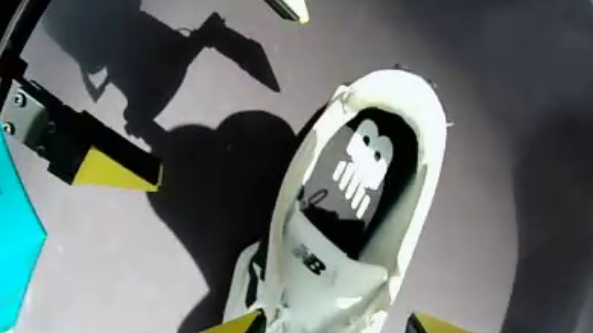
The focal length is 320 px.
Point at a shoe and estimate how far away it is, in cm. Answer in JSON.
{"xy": [326, 275], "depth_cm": 15.3}
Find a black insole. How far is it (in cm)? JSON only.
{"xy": [373, 151], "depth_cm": 20.4}
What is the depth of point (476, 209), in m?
0.25
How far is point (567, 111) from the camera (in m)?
0.23
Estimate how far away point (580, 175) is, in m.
0.24
